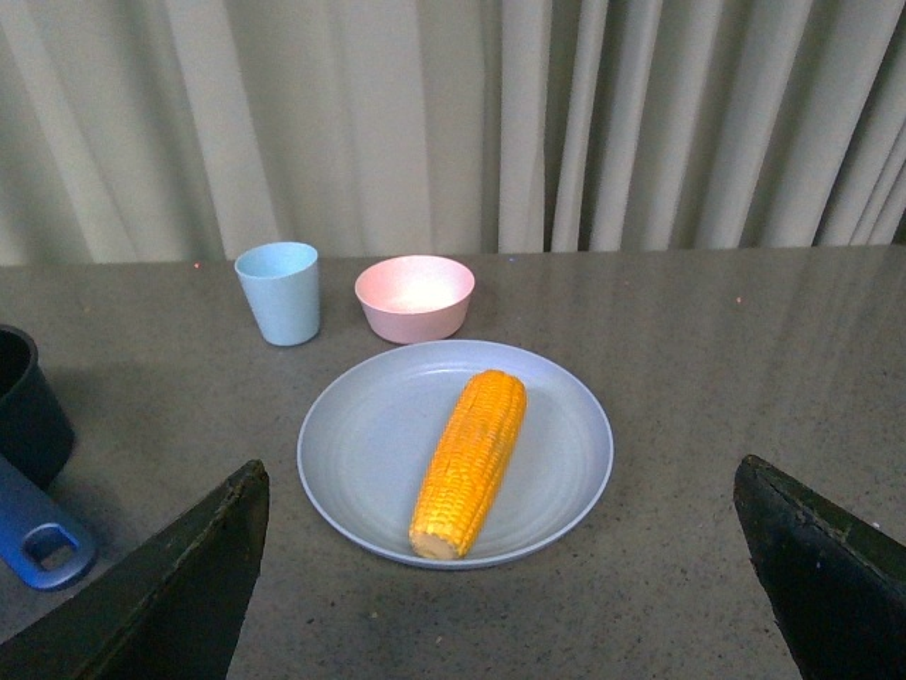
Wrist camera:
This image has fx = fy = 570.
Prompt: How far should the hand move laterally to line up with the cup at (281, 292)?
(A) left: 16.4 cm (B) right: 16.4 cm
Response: (A) left: 16.4 cm

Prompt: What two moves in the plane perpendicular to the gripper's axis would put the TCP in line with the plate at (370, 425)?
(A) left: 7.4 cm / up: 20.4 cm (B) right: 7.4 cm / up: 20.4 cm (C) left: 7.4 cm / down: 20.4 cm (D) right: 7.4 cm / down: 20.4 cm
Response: (C) left: 7.4 cm / down: 20.4 cm

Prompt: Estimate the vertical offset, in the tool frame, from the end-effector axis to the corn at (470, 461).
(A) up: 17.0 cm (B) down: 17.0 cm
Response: (B) down: 17.0 cm

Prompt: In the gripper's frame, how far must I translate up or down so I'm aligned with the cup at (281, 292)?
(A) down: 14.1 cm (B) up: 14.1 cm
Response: (A) down: 14.1 cm

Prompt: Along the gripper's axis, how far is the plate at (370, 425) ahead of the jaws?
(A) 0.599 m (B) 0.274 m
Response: (B) 0.274 m

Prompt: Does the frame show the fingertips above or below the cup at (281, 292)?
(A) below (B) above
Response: (A) below

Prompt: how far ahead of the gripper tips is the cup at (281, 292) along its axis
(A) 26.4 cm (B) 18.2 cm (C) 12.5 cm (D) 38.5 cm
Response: (D) 38.5 cm

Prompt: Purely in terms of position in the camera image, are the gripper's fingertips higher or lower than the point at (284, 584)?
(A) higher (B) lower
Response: (A) higher

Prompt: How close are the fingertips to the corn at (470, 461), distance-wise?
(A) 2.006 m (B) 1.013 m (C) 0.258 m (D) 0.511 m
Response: (C) 0.258 m

